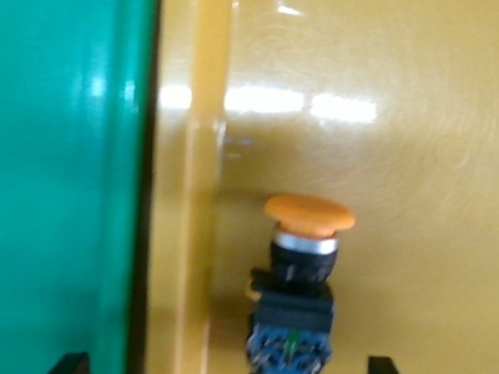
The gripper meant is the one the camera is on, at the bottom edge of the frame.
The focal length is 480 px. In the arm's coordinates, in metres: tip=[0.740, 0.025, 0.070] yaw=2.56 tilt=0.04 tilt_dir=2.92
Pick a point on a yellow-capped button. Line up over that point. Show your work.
Yellow-capped button: at (296, 292)
Where the gripper would land: (236, 301)
Error right in the picture ~ 0.026 m
Error up in the picture ~ 0.013 m
Picture right, in the arm's axes = (cos(yaw), sin(yaw)) = (cos(2.56), sin(2.56)) = (-0.836, 0.549)
Picture up, in the arm's axes = (-sin(yaw), cos(yaw)) = (-0.549, -0.836)
Move = error right * picture right + error up * picture up = 0.026 * (-0.836, 0.549) + 0.013 * (-0.549, -0.836) = (-0.029, 0.003) m
Goal = tip + move = (0.740, 0.025) + (-0.029, 0.003) = (0.711, 0.028) m
Length of the move = sqrt((-0.029)**2 + 0.003**2) = 0.029 m
Lined up before moving (within 0.02 m)? 0.029 >= 0.02, so no
